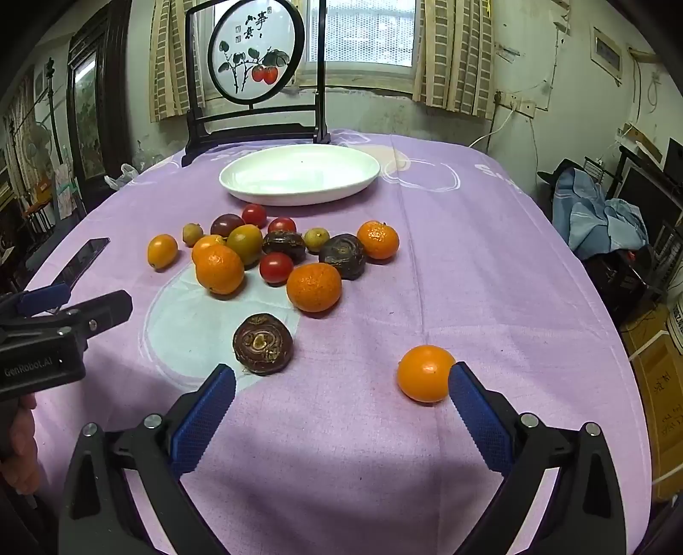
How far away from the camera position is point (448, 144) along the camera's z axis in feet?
1.898

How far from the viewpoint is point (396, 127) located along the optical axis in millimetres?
1000

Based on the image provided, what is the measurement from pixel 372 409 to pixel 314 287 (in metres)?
0.096

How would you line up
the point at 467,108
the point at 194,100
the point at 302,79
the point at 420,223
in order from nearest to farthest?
the point at 420,223 → the point at 194,100 → the point at 467,108 → the point at 302,79

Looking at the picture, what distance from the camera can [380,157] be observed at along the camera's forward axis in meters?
0.469

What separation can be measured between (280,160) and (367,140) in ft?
0.786

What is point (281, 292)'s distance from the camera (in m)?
0.228

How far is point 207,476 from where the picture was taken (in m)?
0.116

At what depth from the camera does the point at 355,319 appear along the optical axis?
209mm

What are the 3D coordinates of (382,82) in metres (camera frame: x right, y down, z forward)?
(0.167, -0.891, 0.851)

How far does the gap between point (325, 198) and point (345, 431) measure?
0.261 meters

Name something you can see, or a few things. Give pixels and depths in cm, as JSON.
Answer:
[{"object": "small orange", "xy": [425, 374], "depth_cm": 14.8}]

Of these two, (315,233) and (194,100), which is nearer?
(315,233)

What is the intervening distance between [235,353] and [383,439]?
112 mm

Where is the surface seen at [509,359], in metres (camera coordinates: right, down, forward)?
(0.132, 0.054, 0.174)

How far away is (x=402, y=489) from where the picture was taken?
118 millimetres

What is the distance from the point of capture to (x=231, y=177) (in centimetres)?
37.5

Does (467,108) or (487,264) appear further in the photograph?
(467,108)
